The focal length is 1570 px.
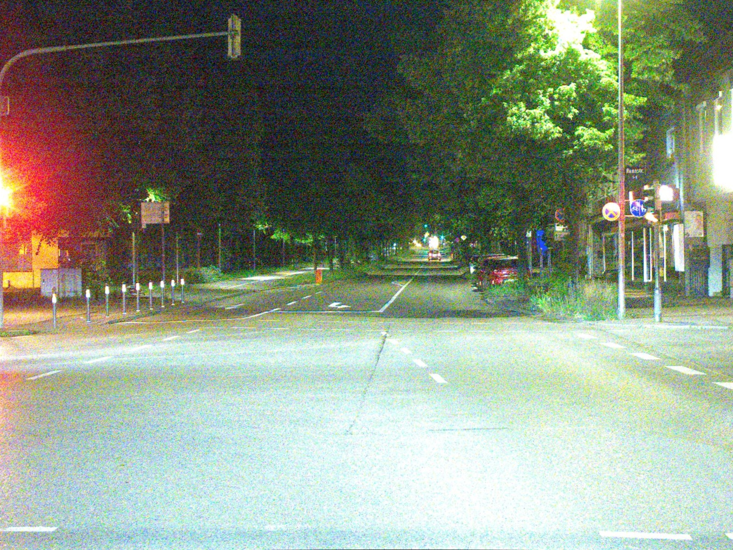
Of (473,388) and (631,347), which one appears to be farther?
(631,347)

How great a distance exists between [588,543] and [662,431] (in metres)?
5.54

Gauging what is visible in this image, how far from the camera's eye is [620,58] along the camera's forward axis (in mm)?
40483

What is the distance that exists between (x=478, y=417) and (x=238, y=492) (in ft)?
16.4

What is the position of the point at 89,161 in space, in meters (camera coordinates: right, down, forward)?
(-10.09, -4.10, 57.26)

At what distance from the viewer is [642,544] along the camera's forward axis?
27.3 feet

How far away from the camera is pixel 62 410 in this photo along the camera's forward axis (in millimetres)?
15130

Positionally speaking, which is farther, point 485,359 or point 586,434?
point 485,359

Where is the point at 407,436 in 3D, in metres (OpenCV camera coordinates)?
(0.34, 1.33, 13.04)

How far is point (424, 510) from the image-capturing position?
9300 millimetres

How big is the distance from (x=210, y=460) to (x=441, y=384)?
24.7ft

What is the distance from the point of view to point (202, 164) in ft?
217

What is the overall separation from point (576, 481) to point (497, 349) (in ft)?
50.6

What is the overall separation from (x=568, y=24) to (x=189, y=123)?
25719 millimetres

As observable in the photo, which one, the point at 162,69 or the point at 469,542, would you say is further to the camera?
the point at 162,69

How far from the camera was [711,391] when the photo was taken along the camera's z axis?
17814 mm

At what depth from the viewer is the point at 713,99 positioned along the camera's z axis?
163 ft

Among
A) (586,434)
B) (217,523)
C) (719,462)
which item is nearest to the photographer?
(217,523)

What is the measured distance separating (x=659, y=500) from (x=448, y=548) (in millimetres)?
2291

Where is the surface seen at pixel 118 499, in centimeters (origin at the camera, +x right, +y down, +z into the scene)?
(-153, 137, 969)

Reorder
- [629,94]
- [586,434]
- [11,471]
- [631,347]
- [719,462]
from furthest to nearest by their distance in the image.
[629,94]
[631,347]
[586,434]
[719,462]
[11,471]

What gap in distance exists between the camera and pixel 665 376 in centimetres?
2016

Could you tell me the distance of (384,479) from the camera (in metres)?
10.6
